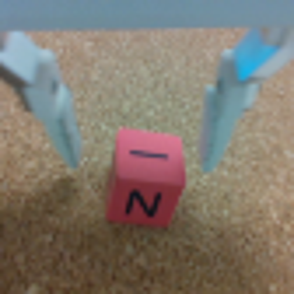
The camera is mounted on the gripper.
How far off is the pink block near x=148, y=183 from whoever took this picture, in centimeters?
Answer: 17.1 centimeters
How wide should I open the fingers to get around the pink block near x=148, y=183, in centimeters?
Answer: 3.3 centimeters
